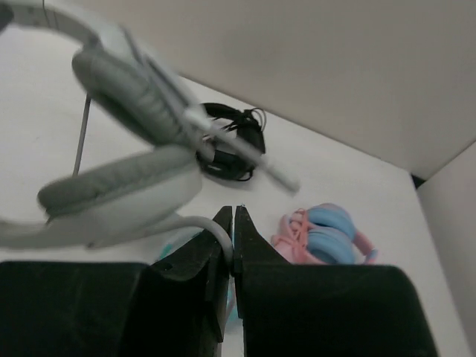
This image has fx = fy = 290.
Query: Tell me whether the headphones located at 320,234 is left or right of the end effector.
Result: Right, judging by the image.
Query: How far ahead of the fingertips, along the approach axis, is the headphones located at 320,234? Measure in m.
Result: 0.14 m forward.
